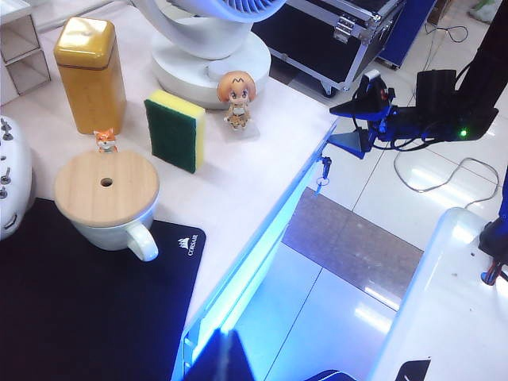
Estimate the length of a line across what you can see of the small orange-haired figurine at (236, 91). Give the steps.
Real size ≈ 8.9 cm
Edge pixels: (236, 71), (236, 129)
Size in pixels = 129 - 71 = 58 px
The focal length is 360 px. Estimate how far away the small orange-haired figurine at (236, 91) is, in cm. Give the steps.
Distance = focal length × real size / size in pixels = 360 × 8.9 / 58 = 55.2 cm
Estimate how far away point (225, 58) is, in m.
0.612
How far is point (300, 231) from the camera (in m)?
1.349
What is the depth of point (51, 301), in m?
0.384
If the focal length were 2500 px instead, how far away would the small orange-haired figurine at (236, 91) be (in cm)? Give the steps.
Distance = focal length × real size / size in pixels = 2500 × 8.9 / 58 = 383.6 cm
